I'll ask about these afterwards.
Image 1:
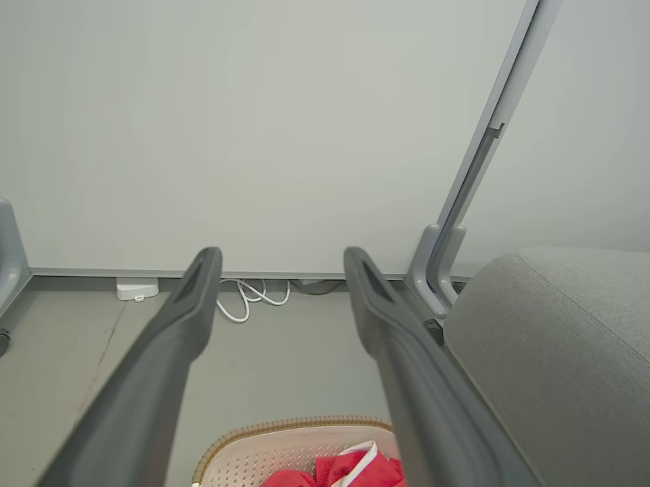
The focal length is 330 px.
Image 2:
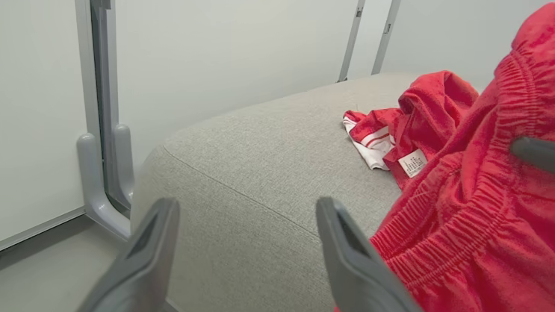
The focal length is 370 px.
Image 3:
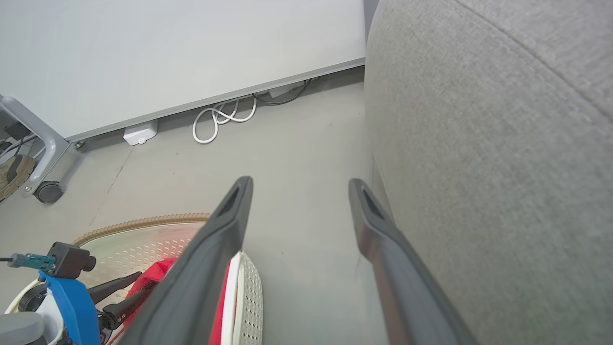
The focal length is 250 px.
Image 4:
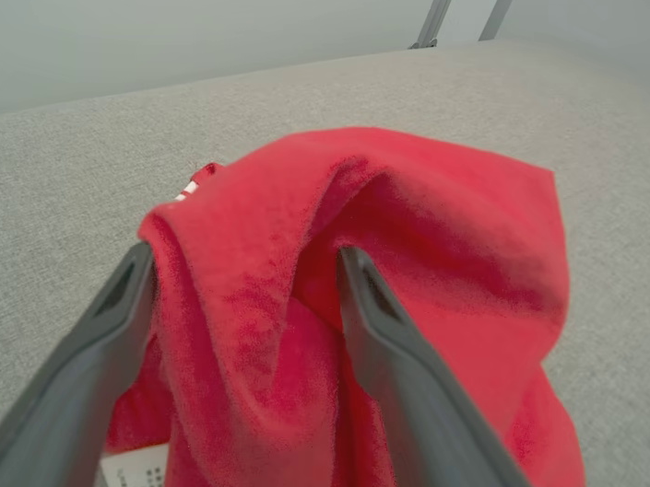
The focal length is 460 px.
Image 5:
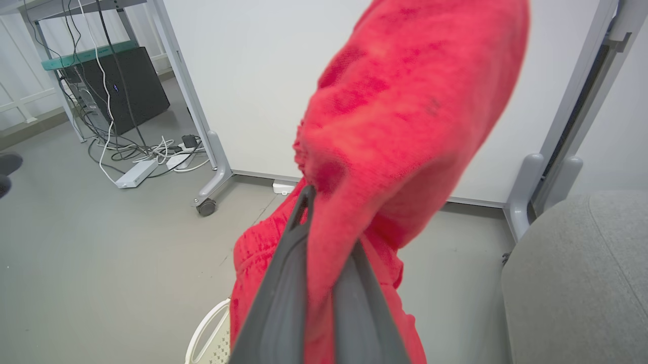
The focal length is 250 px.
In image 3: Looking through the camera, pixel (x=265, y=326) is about fourteen inches away.
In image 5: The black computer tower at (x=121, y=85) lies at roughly sixty-two inches from the camera.
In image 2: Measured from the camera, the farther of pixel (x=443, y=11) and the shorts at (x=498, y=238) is pixel (x=443, y=11).
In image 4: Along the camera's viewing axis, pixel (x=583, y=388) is nine inches out.
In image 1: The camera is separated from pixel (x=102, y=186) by twenty-three inches.
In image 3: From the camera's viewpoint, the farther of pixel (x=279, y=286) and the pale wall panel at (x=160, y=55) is the pale wall panel at (x=160, y=55).
